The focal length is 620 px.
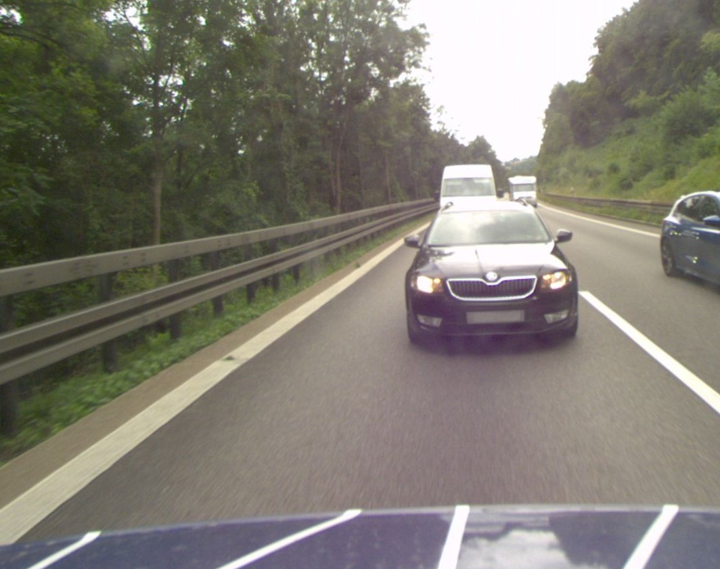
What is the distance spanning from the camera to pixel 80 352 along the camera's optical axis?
5602mm

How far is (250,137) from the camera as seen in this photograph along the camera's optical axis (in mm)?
27475

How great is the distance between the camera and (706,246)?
8.15 metres

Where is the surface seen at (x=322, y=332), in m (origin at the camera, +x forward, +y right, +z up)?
(8.17, -0.41, -0.58)

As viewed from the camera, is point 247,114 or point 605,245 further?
point 247,114

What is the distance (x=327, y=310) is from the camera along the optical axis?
9786 millimetres

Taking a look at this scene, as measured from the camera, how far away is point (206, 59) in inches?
821

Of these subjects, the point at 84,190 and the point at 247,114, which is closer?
the point at 84,190

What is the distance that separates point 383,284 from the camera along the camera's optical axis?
472 inches

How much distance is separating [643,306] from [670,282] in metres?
2.06

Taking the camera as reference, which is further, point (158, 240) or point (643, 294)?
point (158, 240)

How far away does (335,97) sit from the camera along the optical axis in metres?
34.8

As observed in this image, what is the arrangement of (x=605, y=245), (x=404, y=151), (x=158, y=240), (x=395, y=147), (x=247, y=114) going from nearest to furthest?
(x=605, y=245), (x=158, y=240), (x=247, y=114), (x=395, y=147), (x=404, y=151)

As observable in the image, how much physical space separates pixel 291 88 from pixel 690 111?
22112 millimetres

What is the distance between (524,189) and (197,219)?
111ft

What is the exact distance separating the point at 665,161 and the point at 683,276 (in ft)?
96.3

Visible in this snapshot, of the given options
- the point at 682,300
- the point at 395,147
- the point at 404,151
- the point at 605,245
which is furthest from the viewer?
the point at 404,151

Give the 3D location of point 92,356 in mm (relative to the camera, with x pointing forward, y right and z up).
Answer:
(5611, -2110, -539)

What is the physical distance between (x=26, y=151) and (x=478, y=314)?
1679cm

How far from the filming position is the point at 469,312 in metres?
5.79

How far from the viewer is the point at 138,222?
1824 cm

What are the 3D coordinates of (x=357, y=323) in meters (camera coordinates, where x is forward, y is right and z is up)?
(8.53, 0.03, -0.50)

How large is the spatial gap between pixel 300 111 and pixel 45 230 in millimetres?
12076
